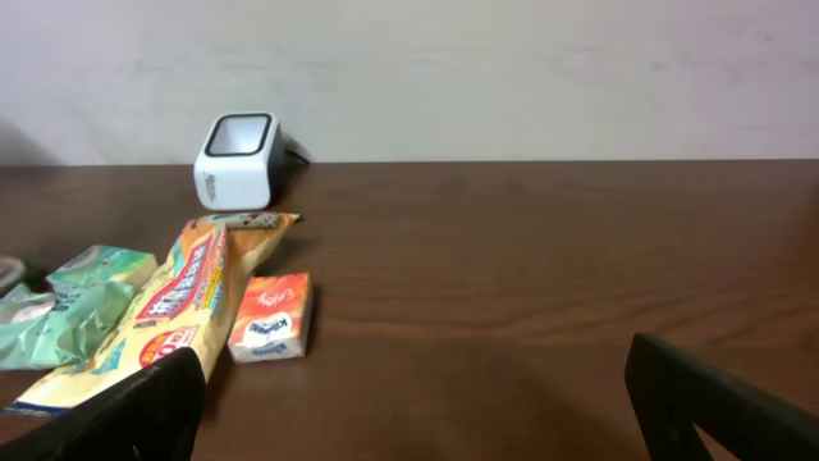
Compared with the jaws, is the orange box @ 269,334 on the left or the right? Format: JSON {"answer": "left"}
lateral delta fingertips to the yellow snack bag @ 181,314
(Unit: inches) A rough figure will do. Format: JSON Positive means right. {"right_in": -6}
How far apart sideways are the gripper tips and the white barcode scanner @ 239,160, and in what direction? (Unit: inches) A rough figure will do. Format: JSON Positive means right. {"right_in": -8}
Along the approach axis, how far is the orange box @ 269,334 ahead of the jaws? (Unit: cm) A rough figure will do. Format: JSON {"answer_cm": 16}
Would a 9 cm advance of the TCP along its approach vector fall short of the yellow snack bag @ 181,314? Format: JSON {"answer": true}
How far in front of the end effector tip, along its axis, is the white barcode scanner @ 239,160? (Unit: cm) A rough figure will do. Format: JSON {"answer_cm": 40}
